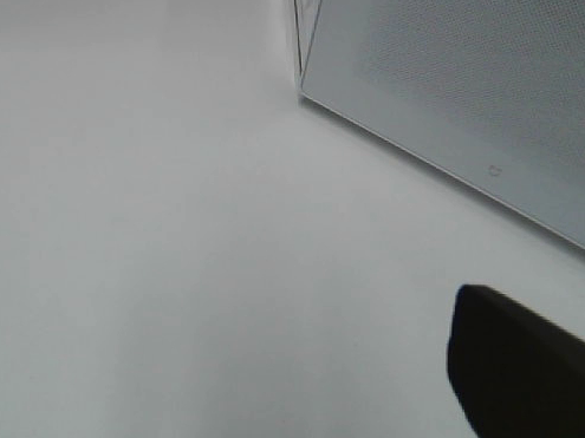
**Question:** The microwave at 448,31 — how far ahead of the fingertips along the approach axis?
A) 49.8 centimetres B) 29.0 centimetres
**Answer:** B

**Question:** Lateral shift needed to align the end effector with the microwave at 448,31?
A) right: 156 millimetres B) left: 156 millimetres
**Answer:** A

